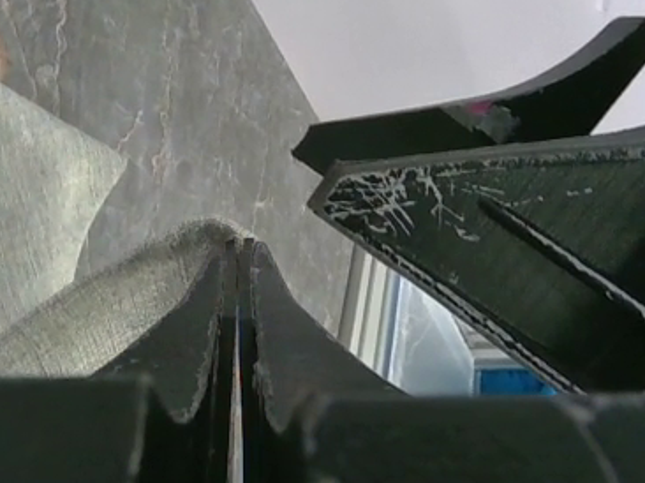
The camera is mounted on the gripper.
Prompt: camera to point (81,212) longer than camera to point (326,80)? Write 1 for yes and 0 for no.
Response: 0

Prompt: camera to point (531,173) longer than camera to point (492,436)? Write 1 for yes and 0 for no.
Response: 1

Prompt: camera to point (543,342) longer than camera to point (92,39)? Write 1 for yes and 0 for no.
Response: 0

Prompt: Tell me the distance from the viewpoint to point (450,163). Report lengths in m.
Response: about 0.154m

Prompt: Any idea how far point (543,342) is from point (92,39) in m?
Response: about 0.208m

